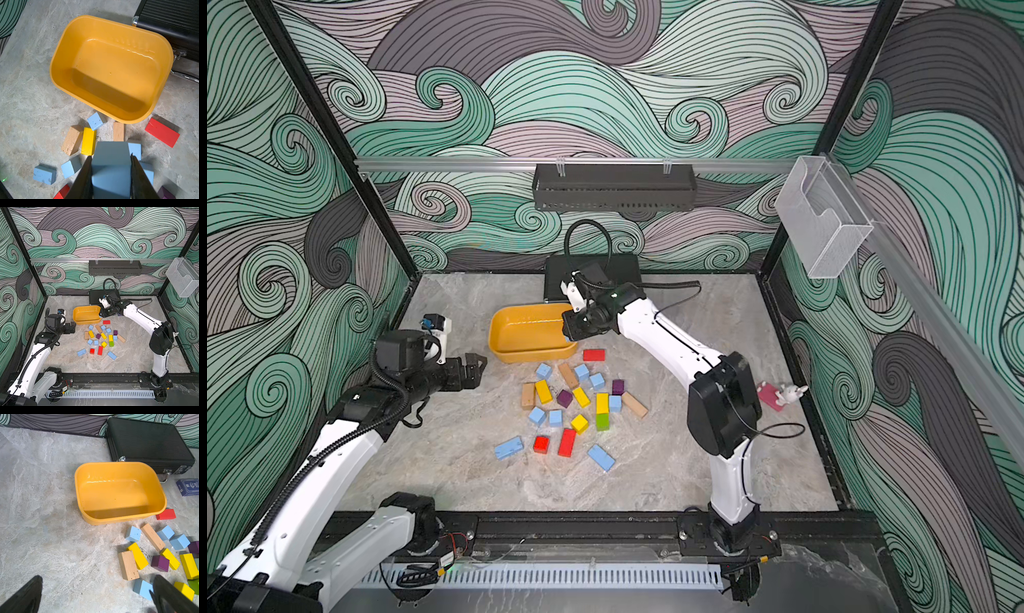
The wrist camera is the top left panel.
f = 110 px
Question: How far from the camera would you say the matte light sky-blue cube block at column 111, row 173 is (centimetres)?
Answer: Approx. 7.5 cm

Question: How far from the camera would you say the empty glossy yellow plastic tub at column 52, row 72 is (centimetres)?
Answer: Approx. 25.8 cm

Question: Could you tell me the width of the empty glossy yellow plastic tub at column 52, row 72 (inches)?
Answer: Approx. 6.4 in

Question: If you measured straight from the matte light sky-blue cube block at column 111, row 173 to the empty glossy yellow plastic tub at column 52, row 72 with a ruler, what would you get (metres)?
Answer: Approx. 0.248 m

